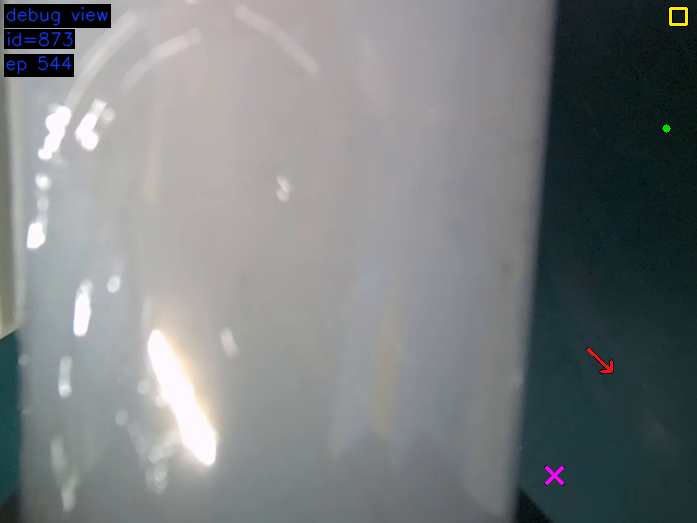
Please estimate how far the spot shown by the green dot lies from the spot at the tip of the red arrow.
The straight-line distance between the spot shown by the green dot and the spot at the tip of the red arrow is 7.1 centimeters.

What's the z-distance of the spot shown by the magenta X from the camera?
Seen from the camera, the spot shown by the magenta X lies at a depth of 17.4 centimeters.

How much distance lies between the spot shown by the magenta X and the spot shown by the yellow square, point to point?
The real-world distance between the spot shown by the magenta X and the spot shown by the yellow square is approximately 13.8 centimeters.

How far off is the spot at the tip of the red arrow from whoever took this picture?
From the lens, the spot at the tip of the red arrow is about 16.5 centimeters away.

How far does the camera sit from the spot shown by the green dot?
The distance from the camera to the spot shown by the green dot is 14.6 centimeters.

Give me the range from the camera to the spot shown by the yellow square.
Measured from the camera, the spot shown by the yellow square is 13.8 centimeters away.

